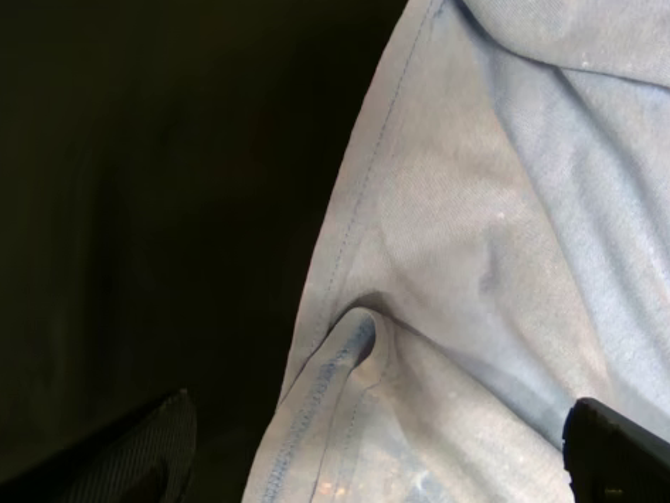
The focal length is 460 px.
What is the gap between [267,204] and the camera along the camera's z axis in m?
0.182

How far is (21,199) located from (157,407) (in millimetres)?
146

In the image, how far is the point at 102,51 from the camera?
17.5cm

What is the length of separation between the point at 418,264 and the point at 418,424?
2.70 inches

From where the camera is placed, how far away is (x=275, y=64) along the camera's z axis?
17.0 centimetres

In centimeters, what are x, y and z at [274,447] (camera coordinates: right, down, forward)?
(-2.4, 8.0, 19.1)

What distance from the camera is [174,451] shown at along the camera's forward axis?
0.091 m

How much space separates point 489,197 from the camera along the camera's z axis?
182 mm

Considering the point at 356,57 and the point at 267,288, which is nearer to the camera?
the point at 356,57

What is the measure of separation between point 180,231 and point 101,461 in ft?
0.416

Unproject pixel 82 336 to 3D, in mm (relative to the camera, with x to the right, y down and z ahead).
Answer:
(-104, 35, 202)

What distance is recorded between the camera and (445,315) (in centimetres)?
18.9

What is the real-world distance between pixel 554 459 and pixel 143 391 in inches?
7.10

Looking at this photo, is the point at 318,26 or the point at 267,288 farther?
the point at 267,288

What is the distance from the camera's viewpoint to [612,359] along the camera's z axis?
0.622ft

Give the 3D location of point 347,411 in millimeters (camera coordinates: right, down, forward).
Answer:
(6, 66, 189)

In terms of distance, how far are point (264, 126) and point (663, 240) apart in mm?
168

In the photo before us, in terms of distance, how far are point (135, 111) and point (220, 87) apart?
33 mm

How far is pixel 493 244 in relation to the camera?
18.6 cm

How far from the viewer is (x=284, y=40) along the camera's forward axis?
16.8 centimetres
